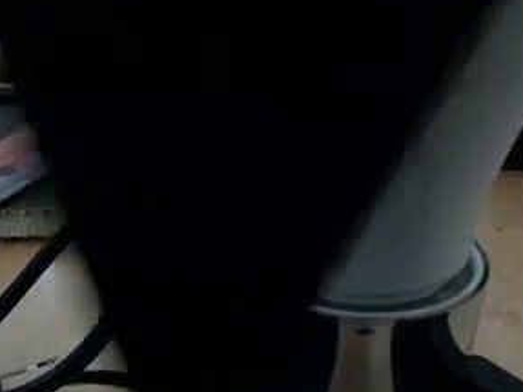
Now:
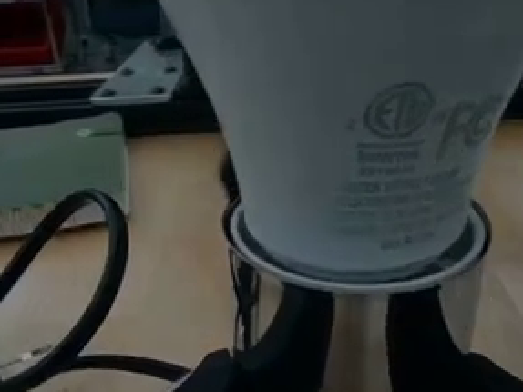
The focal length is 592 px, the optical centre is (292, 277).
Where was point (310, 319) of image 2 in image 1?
moved
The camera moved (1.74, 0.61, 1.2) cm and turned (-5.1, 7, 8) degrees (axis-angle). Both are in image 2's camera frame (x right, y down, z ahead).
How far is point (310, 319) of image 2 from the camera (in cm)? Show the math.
Same point in image 1: it moved, so can't triangulate
Estimated depth: about 8.8 cm
